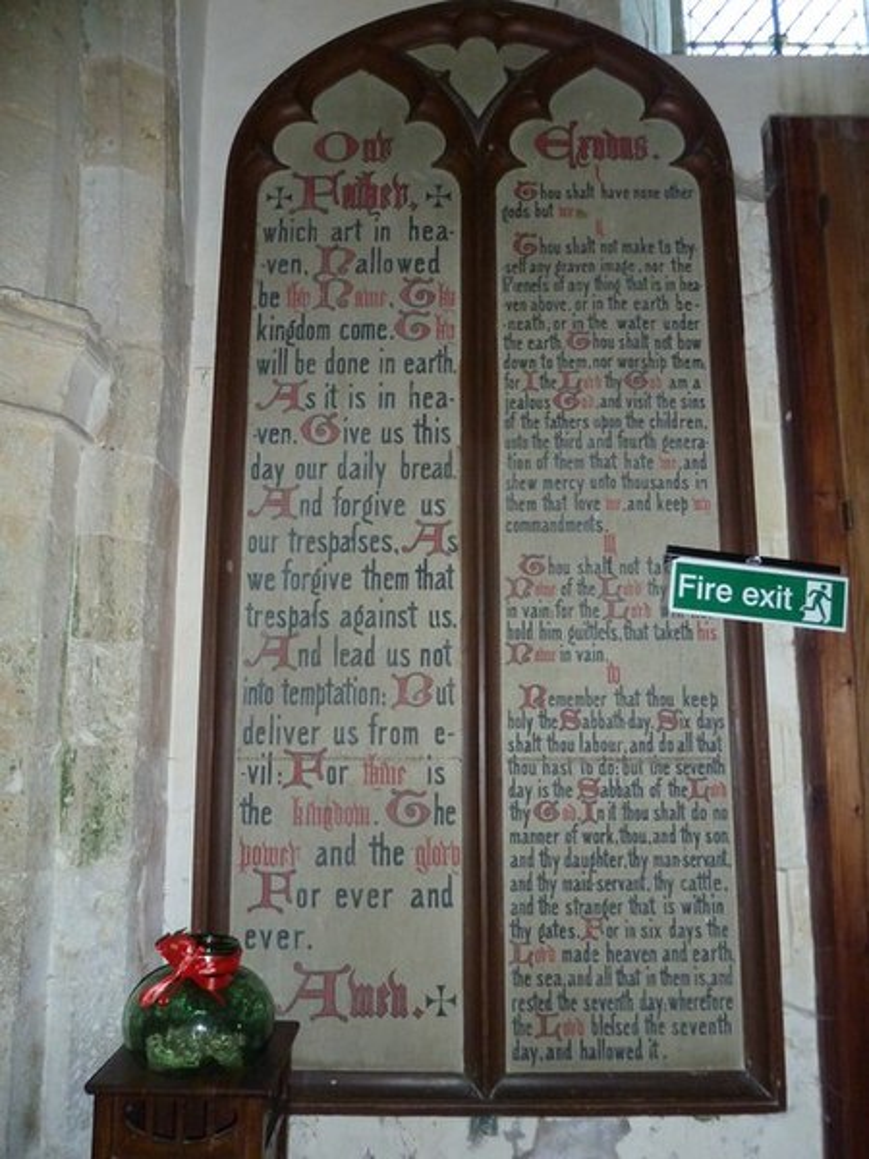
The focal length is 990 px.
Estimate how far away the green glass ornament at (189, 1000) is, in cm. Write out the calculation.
Opposite edges: (123, 1011), (275, 1010)
Real span ~ 29.3 cm
Apparent span = sqrt((275 - 123)**2 + (1011 - 1010)**2) = 152 px
Depth = focal length * real span / apparent span = 990 * 29.3 / 152 = 190.8 cm
